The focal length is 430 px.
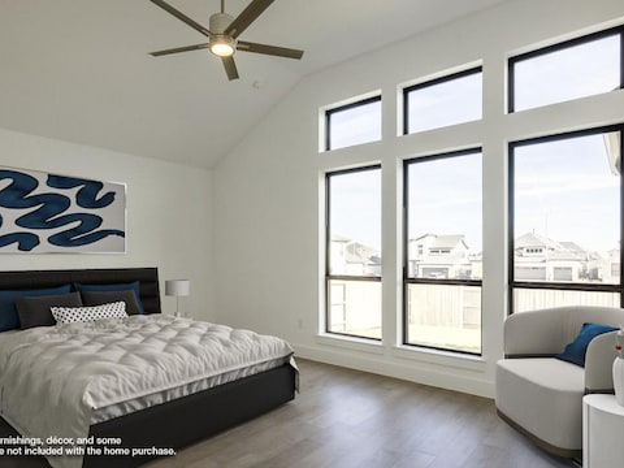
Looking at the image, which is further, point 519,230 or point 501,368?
point 519,230

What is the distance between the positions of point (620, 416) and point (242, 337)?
8.77 ft

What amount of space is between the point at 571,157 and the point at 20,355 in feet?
16.2

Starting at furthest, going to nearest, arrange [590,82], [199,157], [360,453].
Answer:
[199,157]
[590,82]
[360,453]

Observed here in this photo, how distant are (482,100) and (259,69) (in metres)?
2.59

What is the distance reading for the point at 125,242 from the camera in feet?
18.5

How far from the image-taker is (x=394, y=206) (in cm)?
493

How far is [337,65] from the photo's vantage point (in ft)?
17.7

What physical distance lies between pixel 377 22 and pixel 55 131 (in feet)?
12.5

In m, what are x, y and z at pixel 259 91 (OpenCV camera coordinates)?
(-0.70, -1.87, 5.65)

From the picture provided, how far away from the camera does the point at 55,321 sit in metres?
4.35

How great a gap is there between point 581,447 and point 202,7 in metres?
4.53

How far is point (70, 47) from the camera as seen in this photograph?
404 cm

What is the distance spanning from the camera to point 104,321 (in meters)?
4.35

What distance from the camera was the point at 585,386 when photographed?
2.85 metres

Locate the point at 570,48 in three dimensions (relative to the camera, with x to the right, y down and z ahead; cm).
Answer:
(233, -168, 404)

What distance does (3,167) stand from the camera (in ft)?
14.9

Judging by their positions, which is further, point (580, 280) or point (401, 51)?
point (401, 51)

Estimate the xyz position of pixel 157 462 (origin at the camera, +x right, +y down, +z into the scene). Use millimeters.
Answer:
(-1011, 1494, 2783)

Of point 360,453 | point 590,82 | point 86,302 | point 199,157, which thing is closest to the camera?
point 360,453

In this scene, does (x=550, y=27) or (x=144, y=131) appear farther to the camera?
(x=144, y=131)

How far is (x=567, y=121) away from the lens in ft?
12.7

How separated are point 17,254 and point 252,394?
3218mm
